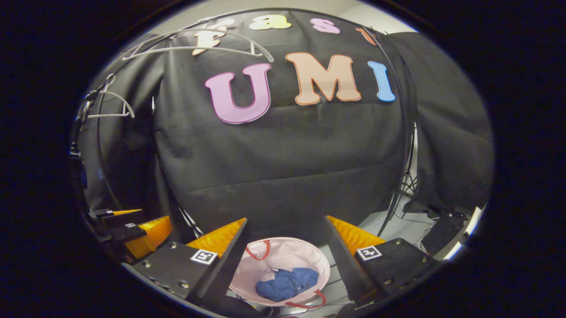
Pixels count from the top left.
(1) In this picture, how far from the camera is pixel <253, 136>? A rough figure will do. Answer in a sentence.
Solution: Seen from the camera, pixel <253, 136> lies at a depth of 54 cm.
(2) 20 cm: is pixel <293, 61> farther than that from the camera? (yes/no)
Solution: yes
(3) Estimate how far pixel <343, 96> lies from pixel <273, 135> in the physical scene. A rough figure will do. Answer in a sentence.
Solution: The 3D distance between pixel <273, 135> and pixel <343, 96> comes to 37 cm.
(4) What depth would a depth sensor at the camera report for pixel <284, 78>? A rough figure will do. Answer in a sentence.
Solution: The depth of pixel <284, 78> is 48 cm.
